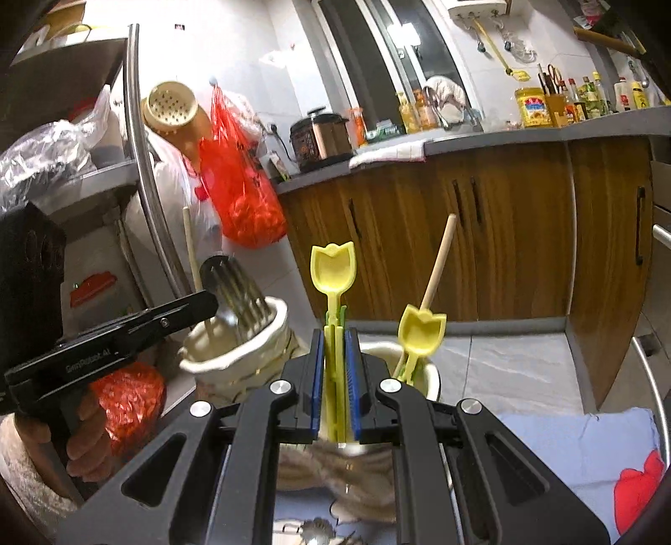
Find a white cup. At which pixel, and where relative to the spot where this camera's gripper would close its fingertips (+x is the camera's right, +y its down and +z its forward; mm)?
[424, 377], offset (47, 17, -7)

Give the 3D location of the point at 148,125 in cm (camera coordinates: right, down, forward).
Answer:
(-59.2, -48.1, 56.7)

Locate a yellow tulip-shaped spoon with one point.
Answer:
[332, 268]

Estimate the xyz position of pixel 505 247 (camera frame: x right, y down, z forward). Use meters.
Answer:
(0.597, -0.097, 0.742)

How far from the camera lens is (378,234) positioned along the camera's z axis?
0.97 metres

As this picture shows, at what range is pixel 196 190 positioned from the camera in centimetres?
63.6

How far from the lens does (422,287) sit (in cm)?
97.5

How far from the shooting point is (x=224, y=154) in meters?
0.72

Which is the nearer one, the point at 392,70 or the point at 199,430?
the point at 199,430

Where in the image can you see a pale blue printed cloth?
(566, 445)

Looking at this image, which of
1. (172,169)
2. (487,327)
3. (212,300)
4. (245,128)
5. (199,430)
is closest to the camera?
(199,430)

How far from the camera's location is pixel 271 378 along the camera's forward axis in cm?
13.5

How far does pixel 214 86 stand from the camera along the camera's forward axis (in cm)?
80.2

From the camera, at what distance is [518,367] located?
0.72m

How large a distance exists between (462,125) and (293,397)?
1314 millimetres

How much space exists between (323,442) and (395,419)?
0.05 metres

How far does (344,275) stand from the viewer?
144mm

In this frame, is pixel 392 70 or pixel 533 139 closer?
pixel 533 139

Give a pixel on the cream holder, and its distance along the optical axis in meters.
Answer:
(235, 356), 0.123 meters

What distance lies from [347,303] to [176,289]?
0.87 metres

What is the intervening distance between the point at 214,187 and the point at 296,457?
2.587 feet
